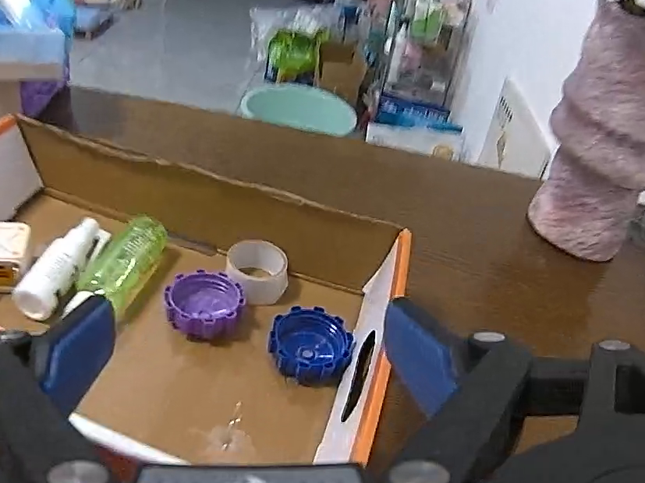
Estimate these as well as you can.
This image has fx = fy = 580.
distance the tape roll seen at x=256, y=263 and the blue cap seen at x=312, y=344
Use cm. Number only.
8.8
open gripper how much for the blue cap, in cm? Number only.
5.4
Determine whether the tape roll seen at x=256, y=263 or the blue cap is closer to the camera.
blue cap
